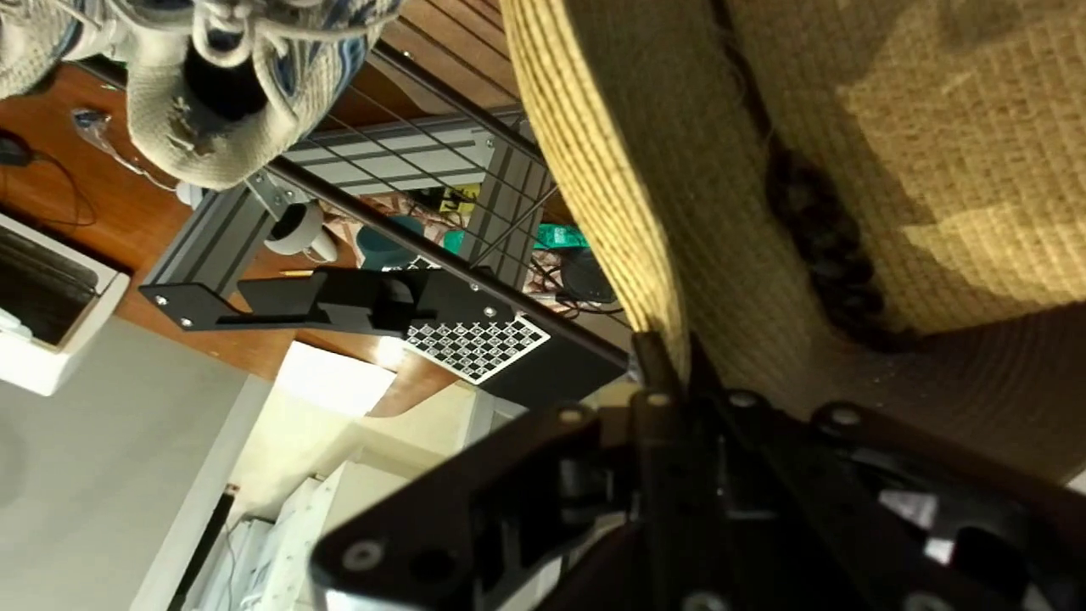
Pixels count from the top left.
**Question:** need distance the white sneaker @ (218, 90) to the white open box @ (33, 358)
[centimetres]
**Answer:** about 103.2 centimetres

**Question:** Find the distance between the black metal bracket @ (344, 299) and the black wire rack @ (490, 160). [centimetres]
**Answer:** about 28.0 centimetres

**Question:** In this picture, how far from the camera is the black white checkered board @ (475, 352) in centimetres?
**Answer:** about 113.6 centimetres

